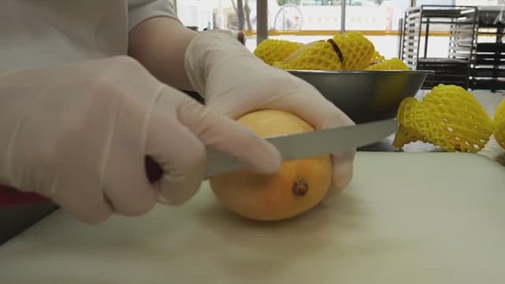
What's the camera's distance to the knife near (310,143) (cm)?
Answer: 48.0 cm.
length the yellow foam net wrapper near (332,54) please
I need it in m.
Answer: It's about 0.138 m long.
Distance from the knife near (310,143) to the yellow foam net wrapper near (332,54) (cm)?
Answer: 32.4 cm
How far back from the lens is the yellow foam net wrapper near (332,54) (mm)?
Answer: It's 775 mm away.
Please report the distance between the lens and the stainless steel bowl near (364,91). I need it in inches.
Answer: Approximately 29.3 in.
